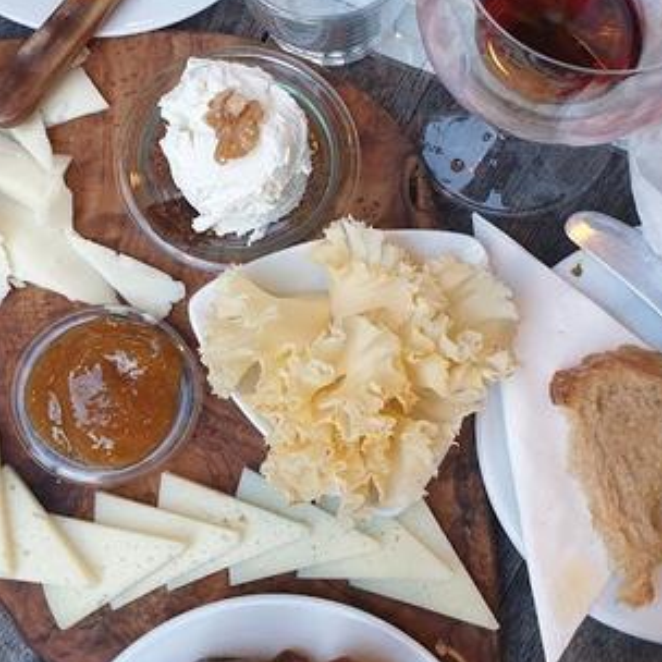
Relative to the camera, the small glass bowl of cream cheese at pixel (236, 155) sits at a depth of 34.3 in.
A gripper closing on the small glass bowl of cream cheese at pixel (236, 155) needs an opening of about 3.8 in.
